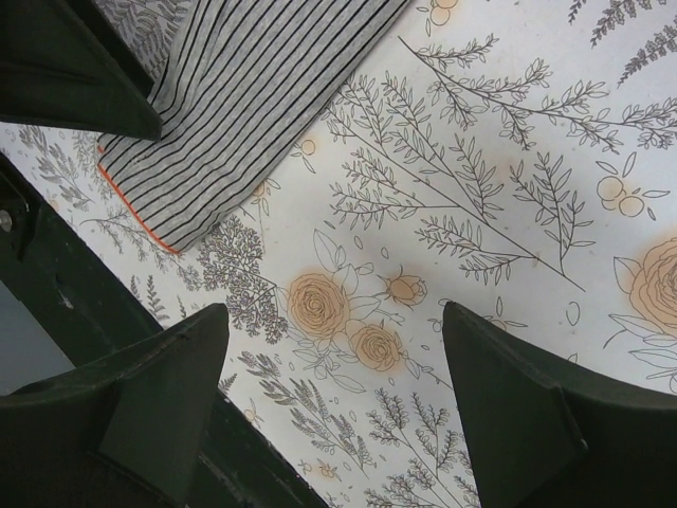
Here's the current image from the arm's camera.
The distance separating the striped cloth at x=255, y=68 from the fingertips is 15.2 centimeters.
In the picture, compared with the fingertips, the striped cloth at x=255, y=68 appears higher.
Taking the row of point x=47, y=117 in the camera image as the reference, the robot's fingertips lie below it.
